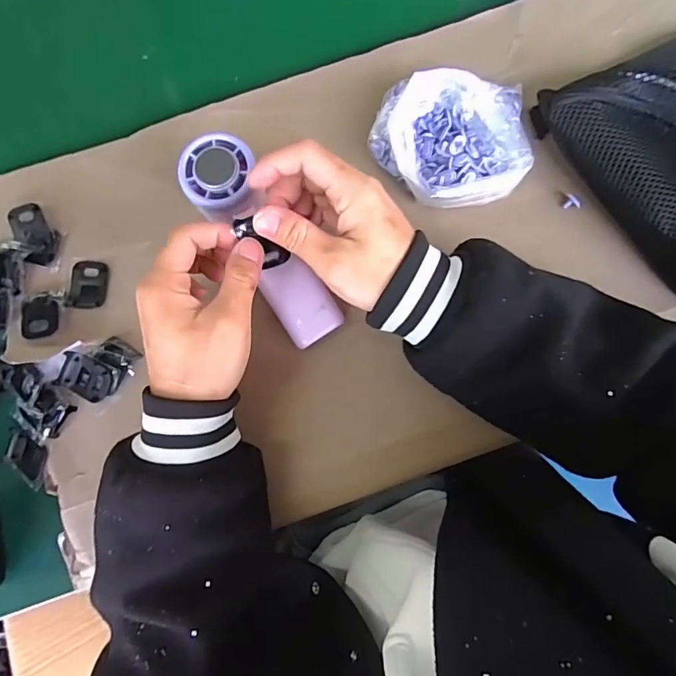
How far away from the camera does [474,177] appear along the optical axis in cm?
35.5

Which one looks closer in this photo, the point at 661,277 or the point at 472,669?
the point at 472,669

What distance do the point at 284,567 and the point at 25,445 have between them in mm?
243

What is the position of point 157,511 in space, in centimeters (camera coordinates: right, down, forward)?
(-10.4, 10.0, 26.2)

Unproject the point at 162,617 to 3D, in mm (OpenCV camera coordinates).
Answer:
(-105, 167, 273)

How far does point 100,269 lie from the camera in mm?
371

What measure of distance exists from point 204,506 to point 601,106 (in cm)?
39.1

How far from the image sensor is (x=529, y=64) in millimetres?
379

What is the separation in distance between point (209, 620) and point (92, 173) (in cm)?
34.8

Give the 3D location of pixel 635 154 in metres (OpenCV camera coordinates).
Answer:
(0.222, -0.137, 0.342)

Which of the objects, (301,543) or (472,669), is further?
(301,543)

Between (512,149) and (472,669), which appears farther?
(512,149)

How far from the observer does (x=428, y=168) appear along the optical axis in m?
0.370

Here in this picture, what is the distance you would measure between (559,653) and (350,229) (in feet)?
0.751

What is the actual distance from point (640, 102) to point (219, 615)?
17.97 inches

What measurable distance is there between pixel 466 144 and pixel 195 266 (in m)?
0.231

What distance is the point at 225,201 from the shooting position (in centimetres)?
32.9

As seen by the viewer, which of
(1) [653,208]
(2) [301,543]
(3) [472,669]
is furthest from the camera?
(2) [301,543]

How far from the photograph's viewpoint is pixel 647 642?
17.6cm

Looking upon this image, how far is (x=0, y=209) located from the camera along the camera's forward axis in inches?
14.69

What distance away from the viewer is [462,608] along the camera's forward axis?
0.743 feet

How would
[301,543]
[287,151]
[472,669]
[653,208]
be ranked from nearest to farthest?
[472,669] → [287,151] → [653,208] → [301,543]

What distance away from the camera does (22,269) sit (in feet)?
1.180
